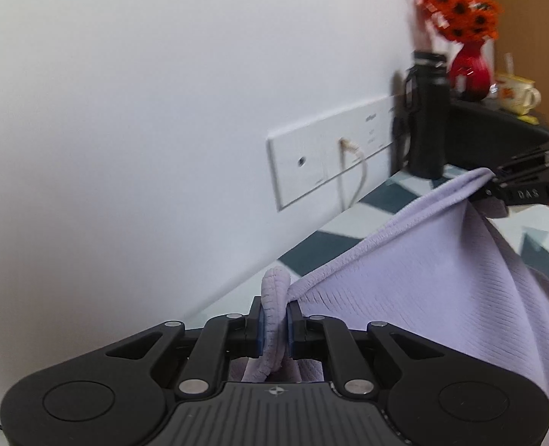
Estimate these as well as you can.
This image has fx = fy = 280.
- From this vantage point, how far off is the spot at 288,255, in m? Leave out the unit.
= 0.370
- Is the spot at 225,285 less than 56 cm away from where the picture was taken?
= yes
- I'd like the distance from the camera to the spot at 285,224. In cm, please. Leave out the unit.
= 38.6
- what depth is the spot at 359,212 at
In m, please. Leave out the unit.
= 0.429
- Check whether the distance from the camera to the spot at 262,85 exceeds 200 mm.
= yes
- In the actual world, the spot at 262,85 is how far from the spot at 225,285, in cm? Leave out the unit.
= 24.3
